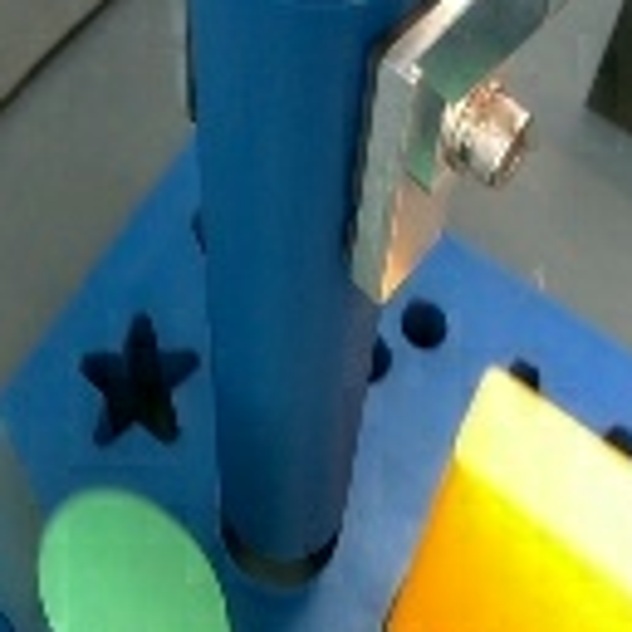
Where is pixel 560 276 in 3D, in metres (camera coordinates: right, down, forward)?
(0.120, -0.014, 0.388)

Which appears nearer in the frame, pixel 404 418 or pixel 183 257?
pixel 404 418

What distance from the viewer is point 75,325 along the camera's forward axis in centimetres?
29.6

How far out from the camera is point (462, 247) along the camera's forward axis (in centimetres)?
32.6

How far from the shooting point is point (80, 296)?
302 millimetres

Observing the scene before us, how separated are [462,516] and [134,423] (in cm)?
14.4

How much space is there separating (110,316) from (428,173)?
0.651 feet

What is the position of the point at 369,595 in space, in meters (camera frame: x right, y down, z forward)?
(0.018, 0.070, 0.260)

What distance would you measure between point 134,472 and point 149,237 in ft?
0.265

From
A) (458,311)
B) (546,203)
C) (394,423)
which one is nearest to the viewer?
(394,423)

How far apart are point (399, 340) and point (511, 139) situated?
18.9 cm

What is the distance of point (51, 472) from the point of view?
269 millimetres

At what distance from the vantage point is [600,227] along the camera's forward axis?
1.324 feet

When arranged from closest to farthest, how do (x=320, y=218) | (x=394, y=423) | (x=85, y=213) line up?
(x=320, y=218) → (x=394, y=423) → (x=85, y=213)

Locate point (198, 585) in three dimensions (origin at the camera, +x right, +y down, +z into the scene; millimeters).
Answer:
(-24, 41, 154)

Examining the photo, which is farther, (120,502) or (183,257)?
(183,257)

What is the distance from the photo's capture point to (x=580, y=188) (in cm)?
41.4

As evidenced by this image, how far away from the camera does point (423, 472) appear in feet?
0.923

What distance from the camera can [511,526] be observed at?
0.573 ft

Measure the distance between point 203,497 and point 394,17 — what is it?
0.179 meters

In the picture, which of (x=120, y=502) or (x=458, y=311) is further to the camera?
(x=458, y=311)

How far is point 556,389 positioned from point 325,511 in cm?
11.6

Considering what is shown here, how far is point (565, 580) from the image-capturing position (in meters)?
0.174
